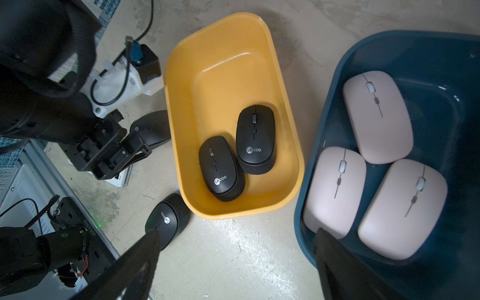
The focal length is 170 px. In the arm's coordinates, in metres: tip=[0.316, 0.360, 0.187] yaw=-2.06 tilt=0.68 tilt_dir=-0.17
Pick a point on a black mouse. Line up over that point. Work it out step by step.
Black mouse: at (222, 172)
Where the gripper would land: (260, 212)
Error right in the image ≈ -0.059 m
Error up in the image ≈ 0.045 m
Image right, in the arm's axes = (cos(yaw), sin(yaw)) = (cos(-2.06), sin(-2.06)) = (-0.470, -0.883)
Image up, in the arm's axes = (-sin(yaw), cos(yaw)) = (0.883, -0.470)
Move = error right × image right + error up × image up = -0.059 × (-0.470, -0.883) + 0.045 × (0.883, -0.470) = (0.067, 0.031) m
Goal = tip + move = (0.316, 0.360) + (0.067, 0.031) = (0.383, 0.391) m
Length of the move = √(0.067² + 0.031²) = 0.074 m
Lined up before moving (within 0.02 m)? 0.074 ≥ 0.02, so no
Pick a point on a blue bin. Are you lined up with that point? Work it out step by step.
Blue bin: at (430, 63)
Where the gripper would land: (260, 212)
Error right in the image ≈ 0.192 m
Error up in the image ≈ 0.157 m
Image right, in the arm's axes = (cos(yaw), sin(yaw)) = (cos(-2.06), sin(-2.06)) = (-0.470, -0.883)
Image up, in the arm's axes = (-sin(yaw), cos(yaw)) = (0.883, -0.470)
Move = error right × image right + error up × image up = 0.192 × (-0.470, -0.883) + 0.157 × (0.883, -0.470) = (0.048, -0.243) m
Goal = tip + move = (0.316, 0.360) + (0.048, -0.243) = (0.364, 0.117) m
Length of the move = √(0.048² + (-0.243)²) = 0.248 m
Lined up (within 0.02 m)? 0.248 ≥ 0.02, so no
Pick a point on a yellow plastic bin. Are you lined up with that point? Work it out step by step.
Yellow plastic bin: at (222, 75)
Where the gripper would land: (260, 212)
Error right in the image ≈ -0.071 m
Error up in the image ≈ 0.208 m
Image right, in the arm's axes = (cos(yaw), sin(yaw)) = (cos(-2.06), sin(-2.06)) = (-0.470, -0.883)
Image up, in the arm's axes = (-sin(yaw), cos(yaw)) = (0.883, -0.470)
Move = error right × image right + error up × image up = -0.071 × (-0.470, -0.883) + 0.208 × (0.883, -0.470) = (0.217, -0.035) m
Goal = tip + move = (0.316, 0.360) + (0.217, -0.035) = (0.533, 0.325) m
Length of the move = √(0.217² + (-0.035)²) = 0.220 m
Lined up (within 0.02 m)? 0.220 ≥ 0.02, so no
